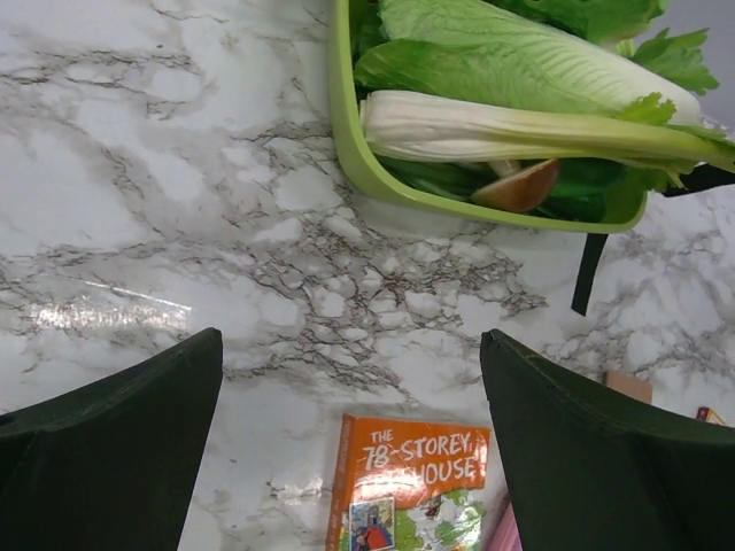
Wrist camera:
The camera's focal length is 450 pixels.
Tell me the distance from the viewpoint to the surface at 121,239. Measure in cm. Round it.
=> 31 centimeters
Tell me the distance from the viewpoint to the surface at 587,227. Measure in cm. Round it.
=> 42 centimeters
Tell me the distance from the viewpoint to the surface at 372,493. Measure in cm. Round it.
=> 35 centimeters
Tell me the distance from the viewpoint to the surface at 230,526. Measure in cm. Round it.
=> 32 centimeters
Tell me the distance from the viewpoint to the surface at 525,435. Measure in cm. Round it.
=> 11 centimeters
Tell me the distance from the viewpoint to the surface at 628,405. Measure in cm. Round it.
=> 8 centimeters
